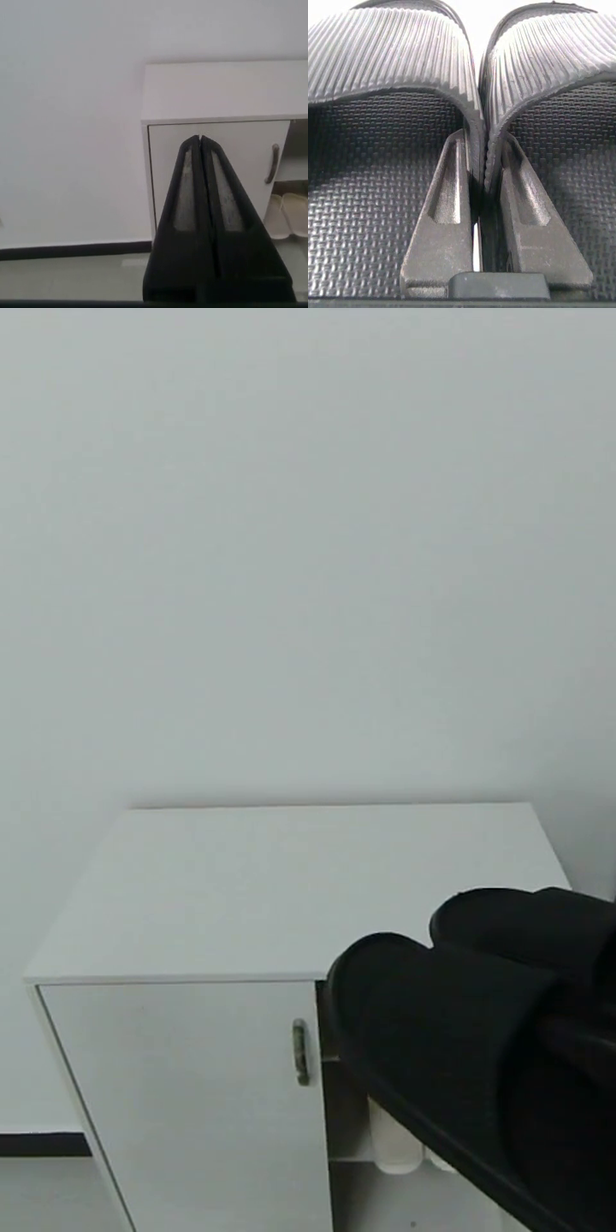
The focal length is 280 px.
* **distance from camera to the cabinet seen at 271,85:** 63.5 centimetres
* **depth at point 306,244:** 103.8 centimetres
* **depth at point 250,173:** 60.7 centimetres
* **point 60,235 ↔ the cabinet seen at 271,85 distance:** 104.1 centimetres
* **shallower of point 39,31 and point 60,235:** point 39,31
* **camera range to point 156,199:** 63.5 centimetres
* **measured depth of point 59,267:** 127.8 centimetres
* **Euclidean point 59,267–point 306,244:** 104.8 centimetres
